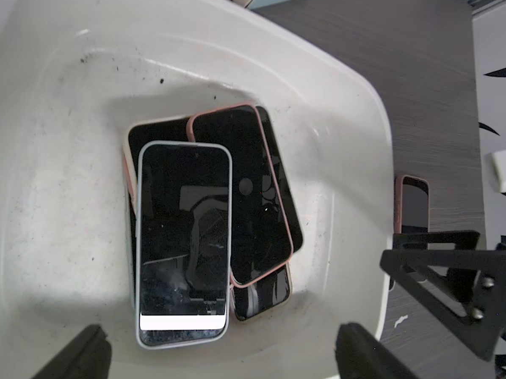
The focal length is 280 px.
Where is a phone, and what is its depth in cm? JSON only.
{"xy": [186, 171], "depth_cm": 22.0}
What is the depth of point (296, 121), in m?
0.336
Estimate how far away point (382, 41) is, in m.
0.437
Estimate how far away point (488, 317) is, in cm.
17.8
